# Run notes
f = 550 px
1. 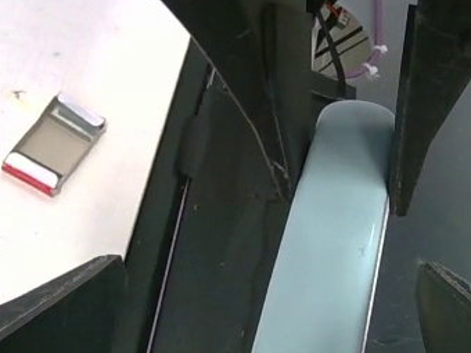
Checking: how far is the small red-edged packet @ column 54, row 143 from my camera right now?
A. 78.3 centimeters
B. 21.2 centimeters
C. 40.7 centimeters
C
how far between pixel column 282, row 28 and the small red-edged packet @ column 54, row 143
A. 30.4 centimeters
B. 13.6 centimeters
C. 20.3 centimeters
A
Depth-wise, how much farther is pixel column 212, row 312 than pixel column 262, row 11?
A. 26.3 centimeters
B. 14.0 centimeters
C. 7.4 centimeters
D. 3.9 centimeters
A
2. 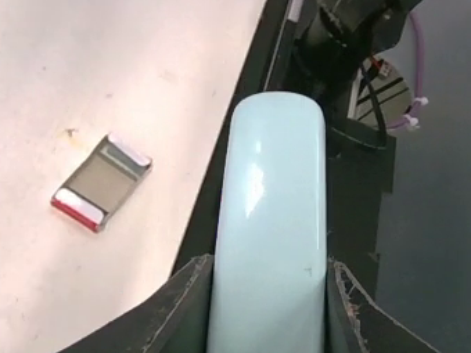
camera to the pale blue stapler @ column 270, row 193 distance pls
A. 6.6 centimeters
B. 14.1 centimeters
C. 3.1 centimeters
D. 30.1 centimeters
B
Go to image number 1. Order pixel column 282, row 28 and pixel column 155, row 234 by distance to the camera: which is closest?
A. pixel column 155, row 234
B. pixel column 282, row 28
B
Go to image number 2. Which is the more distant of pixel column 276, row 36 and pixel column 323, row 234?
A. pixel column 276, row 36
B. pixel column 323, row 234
A
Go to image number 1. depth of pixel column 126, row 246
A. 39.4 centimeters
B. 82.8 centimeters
A
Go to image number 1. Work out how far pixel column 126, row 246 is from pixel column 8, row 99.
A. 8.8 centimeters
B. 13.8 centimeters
B
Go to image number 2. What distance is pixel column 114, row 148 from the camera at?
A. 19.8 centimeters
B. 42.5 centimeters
B
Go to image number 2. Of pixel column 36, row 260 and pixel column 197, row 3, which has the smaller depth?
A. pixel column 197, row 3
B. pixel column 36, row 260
B
